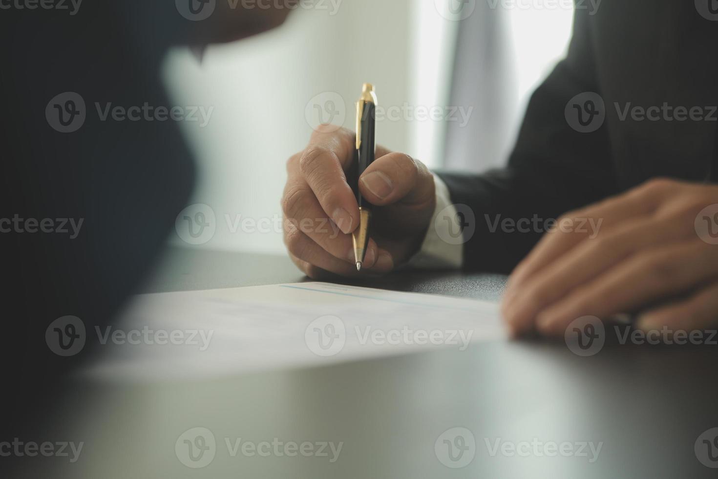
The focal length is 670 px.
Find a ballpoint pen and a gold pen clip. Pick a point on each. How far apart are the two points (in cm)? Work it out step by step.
Ballpoint pen: at (363, 163), depth ≈ 51.4 cm
Gold pen clip: at (360, 105), depth ≈ 51.3 cm
Offset across the image ≈ 4.5 cm
Depth offset = 51.4 - 51.3 = 0.1 cm
Straight-line distance = sqrt(offset across the image^2 + depth offset^2) = sqrt(4.5^2 + 0.1^2) = 4.5 cm
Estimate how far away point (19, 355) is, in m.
0.319
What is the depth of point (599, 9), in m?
0.658
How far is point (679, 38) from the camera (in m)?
0.578
